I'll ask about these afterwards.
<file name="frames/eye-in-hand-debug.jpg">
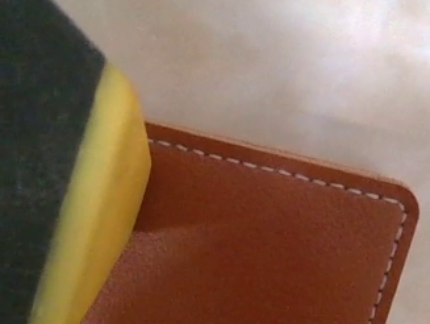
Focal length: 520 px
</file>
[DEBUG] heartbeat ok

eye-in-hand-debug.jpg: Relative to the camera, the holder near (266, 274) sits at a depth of 3in.
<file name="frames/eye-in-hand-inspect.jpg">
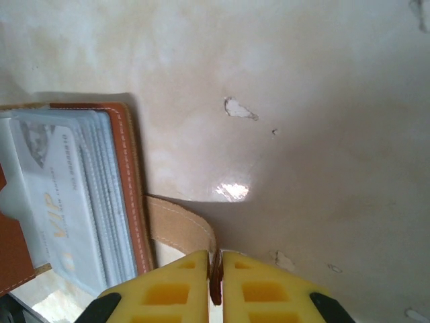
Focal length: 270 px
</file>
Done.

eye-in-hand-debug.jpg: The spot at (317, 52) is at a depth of 4in.
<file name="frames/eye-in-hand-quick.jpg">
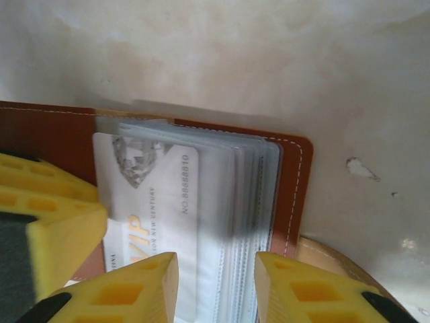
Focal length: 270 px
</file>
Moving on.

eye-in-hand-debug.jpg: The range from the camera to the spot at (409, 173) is 4in.
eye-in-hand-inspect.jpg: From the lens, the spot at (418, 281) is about 3in away.
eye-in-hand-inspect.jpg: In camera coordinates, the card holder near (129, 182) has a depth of 4in.
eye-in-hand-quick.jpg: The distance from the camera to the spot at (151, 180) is 4in.
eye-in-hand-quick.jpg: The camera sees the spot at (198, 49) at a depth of 4in.
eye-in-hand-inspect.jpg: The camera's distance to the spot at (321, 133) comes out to 3in.
